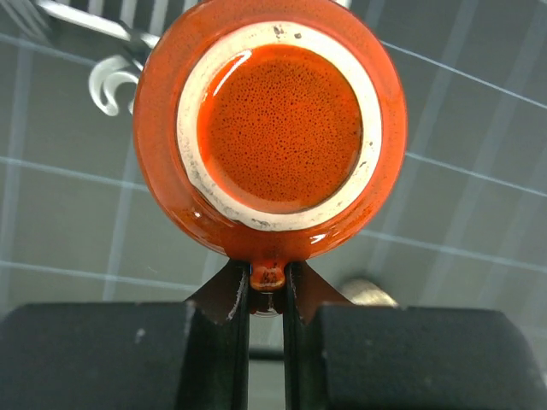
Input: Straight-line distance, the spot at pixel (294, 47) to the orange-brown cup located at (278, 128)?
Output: Approximately 2.2 centimeters.
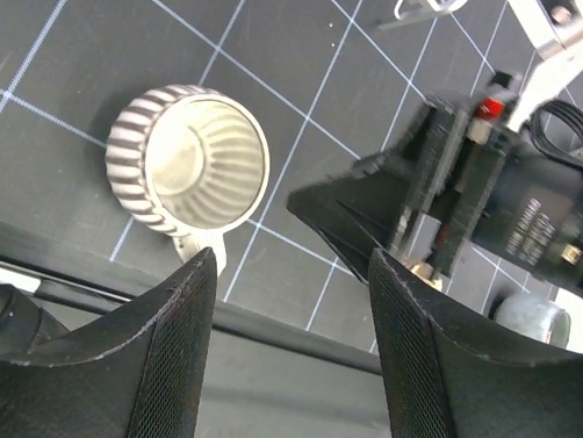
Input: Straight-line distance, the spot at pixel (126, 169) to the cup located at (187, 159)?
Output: Approximately 8.2 centimeters.
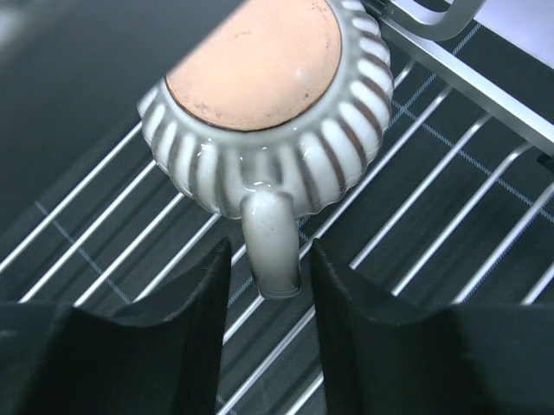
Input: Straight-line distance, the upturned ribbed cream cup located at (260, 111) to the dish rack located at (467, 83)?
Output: Approximately 12.4 centimeters.
